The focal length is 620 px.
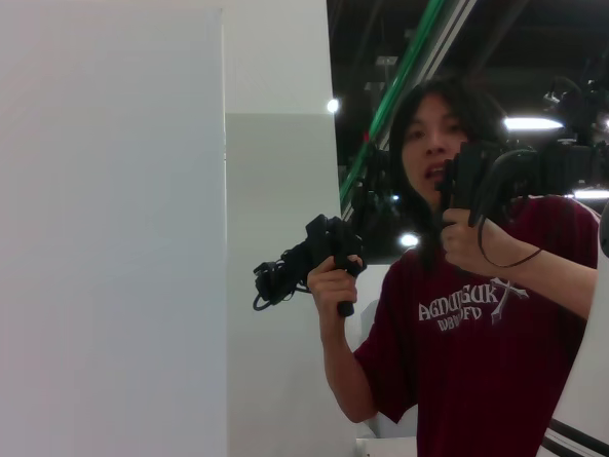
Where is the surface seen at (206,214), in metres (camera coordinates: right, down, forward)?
(-0.130, -0.019, 0.833)

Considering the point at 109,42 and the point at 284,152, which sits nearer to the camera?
the point at 109,42

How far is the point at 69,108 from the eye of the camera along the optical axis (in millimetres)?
840

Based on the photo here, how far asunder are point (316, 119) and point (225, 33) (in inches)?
16.21

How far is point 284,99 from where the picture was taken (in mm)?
2024

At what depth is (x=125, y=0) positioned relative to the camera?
6.652ft

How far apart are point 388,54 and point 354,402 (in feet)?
15.096

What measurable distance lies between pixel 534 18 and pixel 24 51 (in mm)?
4536

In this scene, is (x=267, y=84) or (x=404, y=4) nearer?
(x=267, y=84)

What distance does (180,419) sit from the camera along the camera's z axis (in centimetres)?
74.8

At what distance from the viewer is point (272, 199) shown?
197.4cm

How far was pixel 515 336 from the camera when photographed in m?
0.935

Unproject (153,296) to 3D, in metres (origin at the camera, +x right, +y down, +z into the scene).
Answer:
(-0.191, 0.086, 0.790)

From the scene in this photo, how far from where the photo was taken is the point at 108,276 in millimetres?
789

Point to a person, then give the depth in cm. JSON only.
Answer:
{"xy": [467, 315], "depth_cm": 99.7}

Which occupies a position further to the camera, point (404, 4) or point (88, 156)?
point (404, 4)

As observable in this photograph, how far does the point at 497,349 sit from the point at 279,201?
1127mm

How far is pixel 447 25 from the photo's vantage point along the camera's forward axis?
391.7 cm
